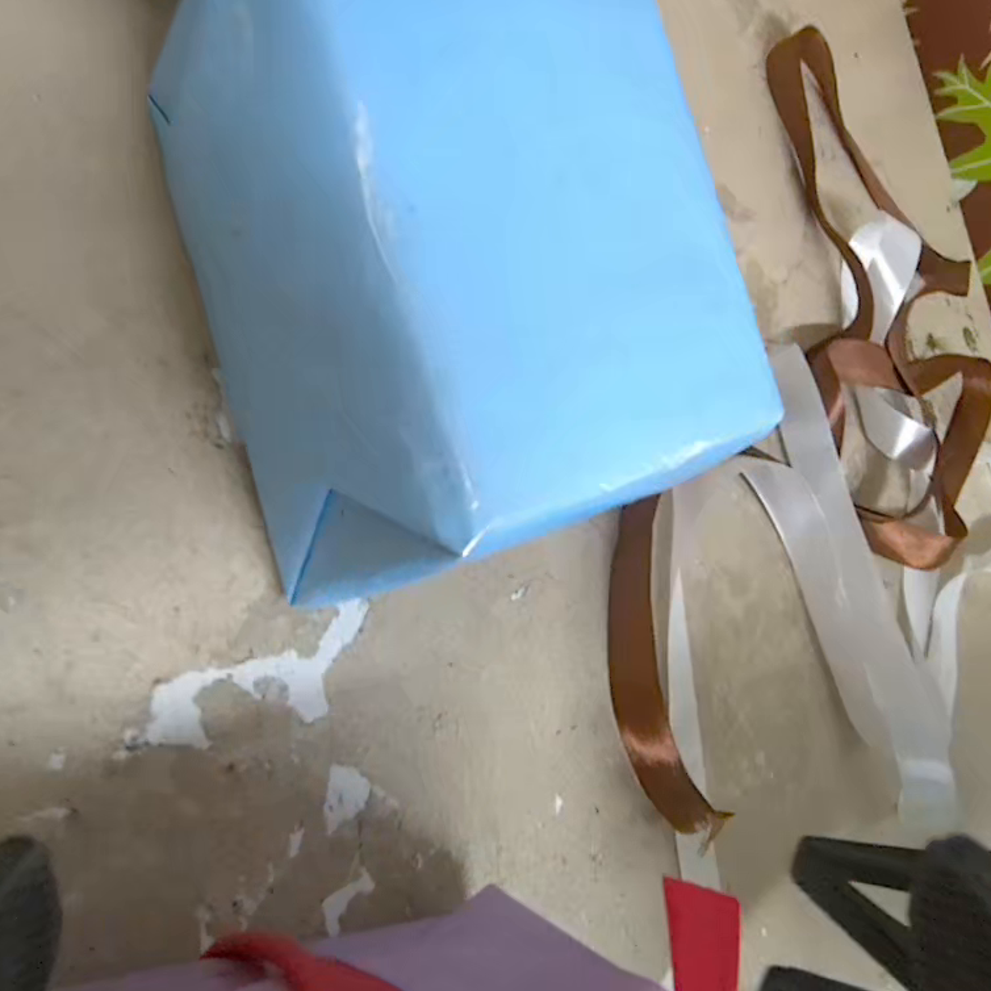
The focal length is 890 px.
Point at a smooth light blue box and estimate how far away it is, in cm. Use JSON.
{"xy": [483, 325], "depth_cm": 18.7}
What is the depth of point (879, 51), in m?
0.577
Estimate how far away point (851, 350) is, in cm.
42.6
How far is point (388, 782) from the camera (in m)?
0.235
